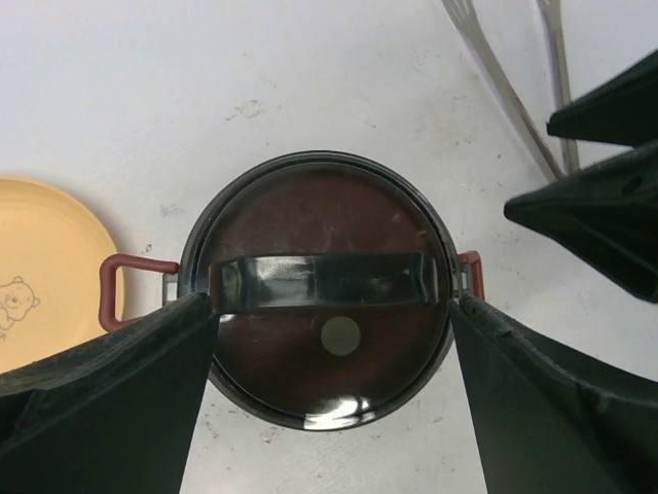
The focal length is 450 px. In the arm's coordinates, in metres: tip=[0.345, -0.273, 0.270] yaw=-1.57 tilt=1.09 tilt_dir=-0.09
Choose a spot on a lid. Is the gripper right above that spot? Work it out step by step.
Lid: at (323, 365)
Where the gripper would land: (322, 310)
Error right in the picture ≈ 0.006 m
Error up in the picture ≈ -0.025 m
Picture right, in the arm's axes = (cos(yaw), sin(yaw)) = (cos(-1.57), sin(-1.57)) = (0.001, -1.000)
Picture up, in the arm's axes = (-sin(yaw), cos(yaw)) = (1.000, 0.001)
Move = error right × picture right + error up × picture up = 0.006 × (0.001, -1.000) + (-0.025) × (1.000, 0.001) = (-0.025, -0.006) m
Goal = tip + move = (0.345, -0.273) + (-0.025, -0.006) = (0.320, -0.279) m
Distance to move = √((-0.025)² + (-0.006)²) = 0.026 m
Lined up (within 0.02 m)? 0.026 ≥ 0.02, so no
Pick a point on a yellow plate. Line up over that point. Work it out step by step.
Yellow plate: at (13, 246)
Where the gripper would land: (322, 310)
Error right in the picture ≈ -0.240 m
Error up in the picture ≈ 0.062 m
Picture right, in the arm's axes = (cos(yaw), sin(yaw)) = (cos(-1.57), sin(-1.57)) = (0.001, -1.000)
Picture up, in the arm's axes = (-sin(yaw), cos(yaw)) = (1.000, 0.001)
Move = error right × picture right + error up × picture up = -0.240 × (0.001, -1.000) + 0.062 × (1.000, 0.001) = (0.062, 0.240) m
Goal = tip + move = (0.345, -0.273) + (0.062, 0.240) = (0.407, -0.033) m
Distance to move = √(0.062² + 0.240²) = 0.248 m
Lined up already (within 0.02 m)? 0.248 ≥ 0.02, so no
